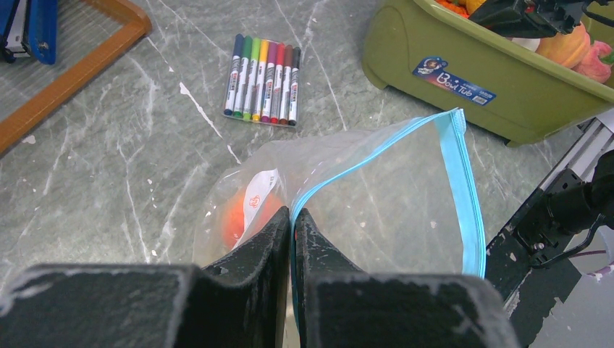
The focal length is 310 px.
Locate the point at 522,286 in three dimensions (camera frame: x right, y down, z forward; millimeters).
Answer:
(296, 151, 424)

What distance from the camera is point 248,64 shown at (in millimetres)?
444

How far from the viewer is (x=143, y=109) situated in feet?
1.278

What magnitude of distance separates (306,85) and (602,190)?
1.372ft

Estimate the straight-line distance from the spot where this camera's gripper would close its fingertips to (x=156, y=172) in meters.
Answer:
0.274

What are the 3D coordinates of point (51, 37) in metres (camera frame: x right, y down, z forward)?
(-0.305, -0.166, 0.370)

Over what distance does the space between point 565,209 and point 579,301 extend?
0.430 feet

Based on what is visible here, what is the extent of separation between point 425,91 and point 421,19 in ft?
0.403

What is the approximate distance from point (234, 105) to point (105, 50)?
17.0cm

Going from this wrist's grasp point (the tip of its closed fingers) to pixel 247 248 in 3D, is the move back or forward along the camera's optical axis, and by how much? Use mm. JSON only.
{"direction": "back", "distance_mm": 54}

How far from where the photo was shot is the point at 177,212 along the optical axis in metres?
0.351

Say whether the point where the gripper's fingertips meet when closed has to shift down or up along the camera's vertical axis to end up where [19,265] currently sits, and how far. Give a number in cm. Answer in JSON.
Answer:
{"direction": "down", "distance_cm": 6.8}

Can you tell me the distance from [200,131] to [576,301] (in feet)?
1.873

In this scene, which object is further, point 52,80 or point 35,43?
point 52,80

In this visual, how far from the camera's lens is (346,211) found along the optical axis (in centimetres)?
40.7

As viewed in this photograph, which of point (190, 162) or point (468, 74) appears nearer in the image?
point (190, 162)

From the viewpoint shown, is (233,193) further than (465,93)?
No

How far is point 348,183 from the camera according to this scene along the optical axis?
42.4 cm

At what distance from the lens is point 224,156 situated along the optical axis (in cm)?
39.3

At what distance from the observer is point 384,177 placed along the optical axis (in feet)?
1.452

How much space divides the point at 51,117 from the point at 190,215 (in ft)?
0.652

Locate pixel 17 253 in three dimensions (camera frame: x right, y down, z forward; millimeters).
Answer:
(-279, 75, 299)

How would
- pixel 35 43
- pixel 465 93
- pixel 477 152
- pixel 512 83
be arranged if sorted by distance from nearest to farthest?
1. pixel 35 43
2. pixel 512 83
3. pixel 465 93
4. pixel 477 152

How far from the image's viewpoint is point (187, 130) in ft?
1.295

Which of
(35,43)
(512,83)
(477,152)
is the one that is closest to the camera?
(35,43)

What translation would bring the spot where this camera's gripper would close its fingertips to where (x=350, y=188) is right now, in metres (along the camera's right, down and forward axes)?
(0.065, -0.001, 0.273)

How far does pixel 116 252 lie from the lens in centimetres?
32.0
